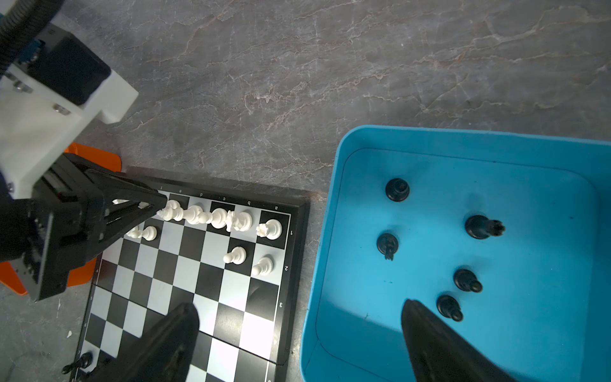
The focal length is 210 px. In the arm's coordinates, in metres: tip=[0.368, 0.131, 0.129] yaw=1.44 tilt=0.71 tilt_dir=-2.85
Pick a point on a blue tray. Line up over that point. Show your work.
Blue tray: at (535, 182)
Spot straight below the gripper: (336, 267)
Error right in the image: about 0.155 m
Error up in the image: about 0.066 m
Image right, in the arm's axes = (cos(yaw), sin(yaw)) = (cos(1.44), sin(1.44)) = (0.130, 0.991)
Image up, in the arm's axes = (-sin(yaw), cos(yaw)) = (-0.991, 0.130)
Move = error right * image right + error up * image up = 0.155 * (0.130, 0.991) + 0.066 * (-0.991, 0.130) = (-0.045, 0.162) m
Target = tip + move = (0.368, 0.131) + (-0.045, 0.162) = (0.323, 0.293) m
Distance to move = sqrt((-0.045)^2 + 0.162^2) = 0.168 m
Lined up before the move (within 0.02 m)? 0.168 >= 0.02, so no
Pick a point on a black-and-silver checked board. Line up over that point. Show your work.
Black-and-silver checked board: at (158, 273)
Spot straight below the gripper: (336, 267)
Error right in the image: about -0.205 m
Error up in the image: about -0.015 m
Image right, in the arm's axes = (cos(yaw), sin(yaw)) = (cos(1.44), sin(1.44)) = (0.130, 0.991)
Image up, in the arm's axes = (-sin(yaw), cos(yaw)) = (-0.991, 0.130)
Move = error right * image right + error up * image up = -0.205 * (0.130, 0.991) + (-0.015) * (-0.991, 0.130) = (-0.012, -0.205) m
Target = tip + move = (0.368, 0.131) + (-0.012, -0.205) = (0.356, -0.074) m
Distance to move = sqrt((-0.012)^2 + (-0.205)^2) = 0.205 m
Lined up before the move (within 0.02 m)? 0.205 >= 0.02, so no
